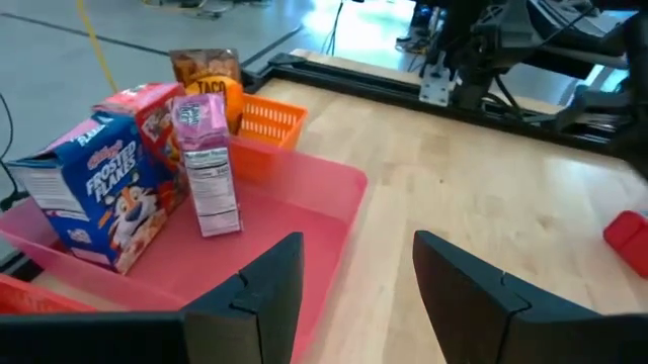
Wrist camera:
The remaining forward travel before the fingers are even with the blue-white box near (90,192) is 120 millimeters.
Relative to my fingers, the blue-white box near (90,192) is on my left.
